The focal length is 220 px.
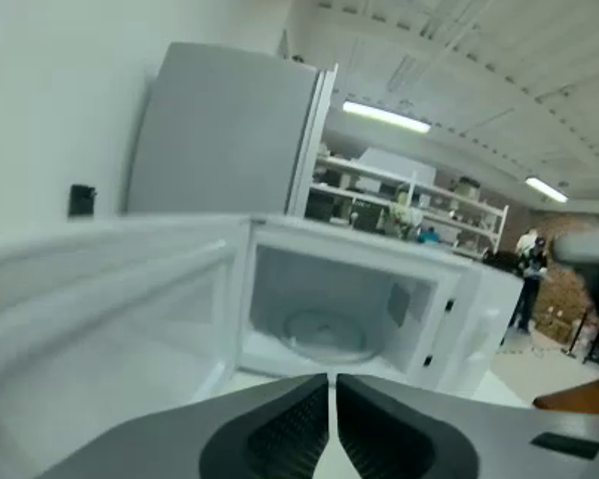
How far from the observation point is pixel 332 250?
0.975 ft

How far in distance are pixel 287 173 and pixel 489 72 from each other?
2541mm

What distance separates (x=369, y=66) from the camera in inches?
89.54

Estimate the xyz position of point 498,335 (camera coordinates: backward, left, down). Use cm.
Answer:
(-25.7, -31.8, 15.4)

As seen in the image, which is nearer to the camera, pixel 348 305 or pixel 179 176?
pixel 348 305

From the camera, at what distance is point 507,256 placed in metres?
2.243

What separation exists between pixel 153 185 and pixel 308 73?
0.574 meters

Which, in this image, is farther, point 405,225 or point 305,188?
point 405,225

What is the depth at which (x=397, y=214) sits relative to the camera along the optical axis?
1666mm

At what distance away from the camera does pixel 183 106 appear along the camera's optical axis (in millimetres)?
610

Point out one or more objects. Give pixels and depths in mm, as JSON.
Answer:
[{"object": "turntable", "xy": [326, 326], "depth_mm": 451}]

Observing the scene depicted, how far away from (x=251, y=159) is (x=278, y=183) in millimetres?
105

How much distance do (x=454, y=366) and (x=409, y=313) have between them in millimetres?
122

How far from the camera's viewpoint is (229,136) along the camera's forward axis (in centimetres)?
63.7

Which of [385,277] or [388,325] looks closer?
[388,325]

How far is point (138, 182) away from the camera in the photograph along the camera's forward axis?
63.2 centimetres

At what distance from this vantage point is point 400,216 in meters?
1.664

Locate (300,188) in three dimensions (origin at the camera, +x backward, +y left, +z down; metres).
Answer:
(-0.660, -0.003, -0.151)
